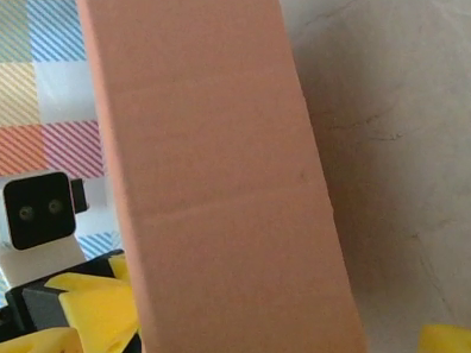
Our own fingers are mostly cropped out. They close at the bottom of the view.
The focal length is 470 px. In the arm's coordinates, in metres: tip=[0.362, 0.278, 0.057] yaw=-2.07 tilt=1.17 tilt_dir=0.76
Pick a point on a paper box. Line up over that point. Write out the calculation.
Paper box: pixel (255, 339)
Where the gripper would land: (248, 350)
Offset right in the image ~ 0.005 m
Offset up in the image ~ 0.005 m
Image right, in the arm's axes = (cos(yaw), sin(yaw)) = (cos(-2.07), sin(-2.07)) = (-0.479, -0.878)
Image up, in the arm's axes = (-sin(yaw), cos(yaw)) = (0.878, -0.479)
Move = offset right * image right + offset up * image up = 0.005 * (-0.479, -0.878) + 0.005 * (0.878, -0.479) = (0.002, -0.007) m
Goal = tip + move = (0.362, 0.278) + (0.002, -0.007) = (0.364, 0.271) m
Length of the move = sqrt(0.002**2 + (-0.007)**2) = 0.007 m
Lined up before moving (within 0.02 m)? 0.007 < 0.02, so yes
